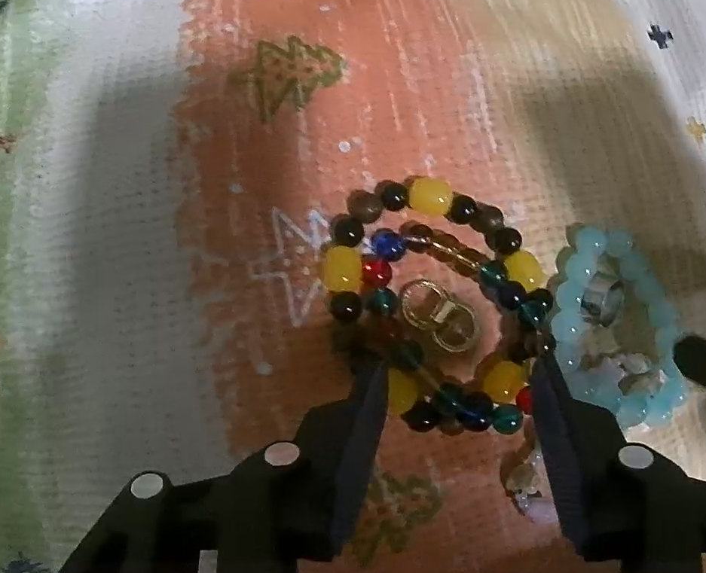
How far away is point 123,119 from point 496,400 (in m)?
0.165

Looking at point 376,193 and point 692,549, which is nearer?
point 692,549

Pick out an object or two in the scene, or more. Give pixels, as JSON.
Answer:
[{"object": "pale blue bead bracelet", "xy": [664, 311]}, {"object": "silver ring", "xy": [600, 297]}, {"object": "gold double ring", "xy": [438, 315]}]

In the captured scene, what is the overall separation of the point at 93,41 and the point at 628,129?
236 mm

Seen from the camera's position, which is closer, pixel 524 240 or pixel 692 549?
pixel 692 549

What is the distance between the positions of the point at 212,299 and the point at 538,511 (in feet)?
0.415

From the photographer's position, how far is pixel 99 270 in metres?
0.141

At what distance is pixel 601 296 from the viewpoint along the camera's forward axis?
14.9cm

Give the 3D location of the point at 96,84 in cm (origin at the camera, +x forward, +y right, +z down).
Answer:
(15.3, -10.8, -7.6)

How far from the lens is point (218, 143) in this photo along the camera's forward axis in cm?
15.1

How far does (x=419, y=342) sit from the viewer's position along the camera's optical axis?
0.143 m

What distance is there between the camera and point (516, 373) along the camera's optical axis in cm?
14.2

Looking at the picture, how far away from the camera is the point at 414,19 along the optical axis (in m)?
0.164

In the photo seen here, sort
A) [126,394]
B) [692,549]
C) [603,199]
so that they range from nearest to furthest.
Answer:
[692,549], [126,394], [603,199]

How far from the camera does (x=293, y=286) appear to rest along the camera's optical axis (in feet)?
0.475

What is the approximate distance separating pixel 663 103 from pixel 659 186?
1.95 inches

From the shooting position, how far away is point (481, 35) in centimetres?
16.5

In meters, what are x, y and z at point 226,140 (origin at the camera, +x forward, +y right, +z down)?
(0.151, -0.046, -0.049)
